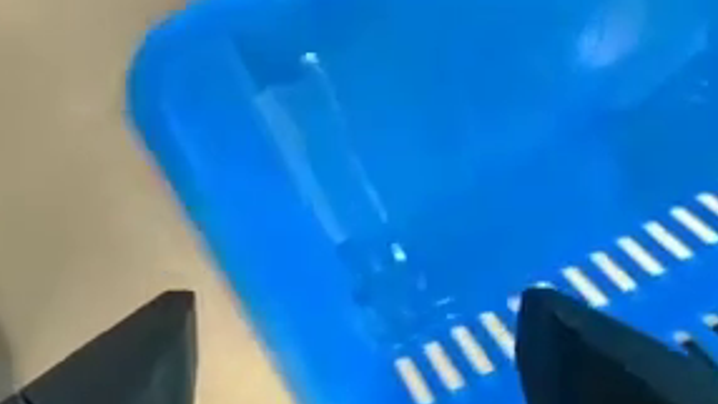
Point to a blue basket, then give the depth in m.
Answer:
[709,149], 0.194 m

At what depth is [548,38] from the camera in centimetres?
16.9

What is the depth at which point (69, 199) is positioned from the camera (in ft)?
0.487

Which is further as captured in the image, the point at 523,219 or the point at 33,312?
the point at 523,219

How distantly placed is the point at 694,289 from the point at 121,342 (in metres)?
0.136

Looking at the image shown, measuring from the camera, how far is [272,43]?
0.150 m

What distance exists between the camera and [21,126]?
140 millimetres

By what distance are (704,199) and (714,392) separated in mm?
126

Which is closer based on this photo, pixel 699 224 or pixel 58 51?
pixel 58 51

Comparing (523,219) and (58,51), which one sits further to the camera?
(523,219)

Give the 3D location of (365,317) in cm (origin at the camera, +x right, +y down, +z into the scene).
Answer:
(0.1, 2.5, 17.6)

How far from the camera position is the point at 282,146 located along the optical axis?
0.158m

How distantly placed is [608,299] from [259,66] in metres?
0.093

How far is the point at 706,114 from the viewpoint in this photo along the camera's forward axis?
7.48 inches

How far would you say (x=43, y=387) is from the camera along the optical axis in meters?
0.074

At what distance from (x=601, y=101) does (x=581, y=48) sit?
0.54 inches

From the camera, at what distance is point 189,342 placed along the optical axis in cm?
9.5

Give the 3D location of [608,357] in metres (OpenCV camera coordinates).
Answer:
(0.026, 0.016, 0.088)
